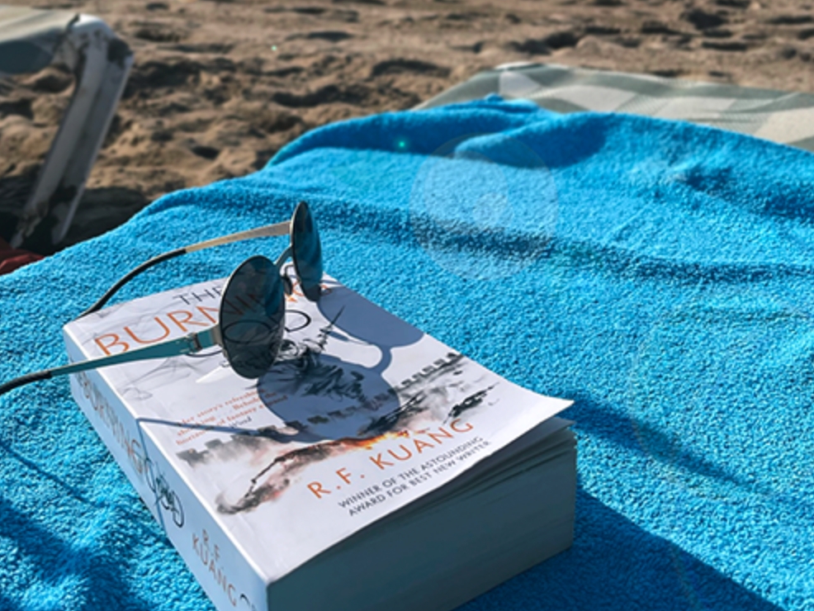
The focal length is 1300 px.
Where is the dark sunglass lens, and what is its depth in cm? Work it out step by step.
Pixel: (253, 317)
Edges: (248, 379), (257, 257)
Size in pixels = sqrt((257 - 248)^2 + (379 - 257)^2) = 122 px
Physical size: about 4.4 cm
Distance from the camera = focal length * physical size / size in pixels = 1300 * 4.4 / 122 = 46.9 cm
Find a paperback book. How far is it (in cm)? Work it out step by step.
Pixel: (328, 471)
Edges: (72, 387), (570, 542)
Size in pixels = sqrt((570 - 72)^2 + (542 - 387)^2) = 522 px
Physical size: about 17.3 cm
Distance from the camera = focal length * physical size / size in pixels = 1300 * 17.3 / 522 = 43.1 cm
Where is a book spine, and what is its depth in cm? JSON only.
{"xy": [179, 513], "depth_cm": 43.4}
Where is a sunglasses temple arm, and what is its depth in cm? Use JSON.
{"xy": [97, 364], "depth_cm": 47.3}
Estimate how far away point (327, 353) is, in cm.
49.1
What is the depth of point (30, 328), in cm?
60.2
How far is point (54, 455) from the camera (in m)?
0.51
